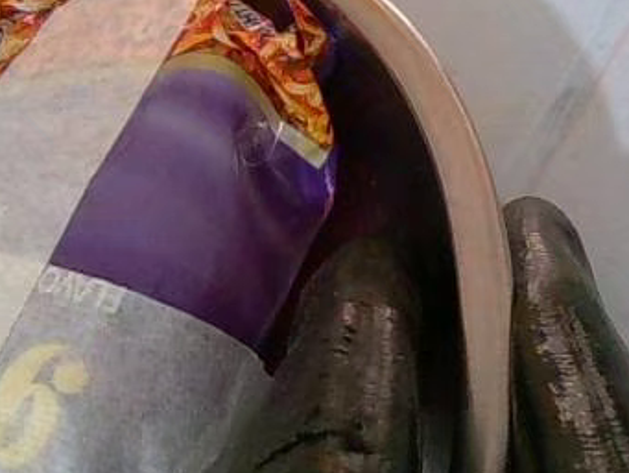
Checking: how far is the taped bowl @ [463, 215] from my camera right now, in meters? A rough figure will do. about 0.08 m
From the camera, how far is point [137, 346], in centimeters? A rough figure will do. about 9 cm
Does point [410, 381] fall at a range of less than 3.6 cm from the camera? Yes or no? no
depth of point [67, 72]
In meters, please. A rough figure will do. about 0.12 m
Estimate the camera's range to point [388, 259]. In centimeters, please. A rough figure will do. about 9 cm
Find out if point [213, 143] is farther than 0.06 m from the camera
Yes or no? yes
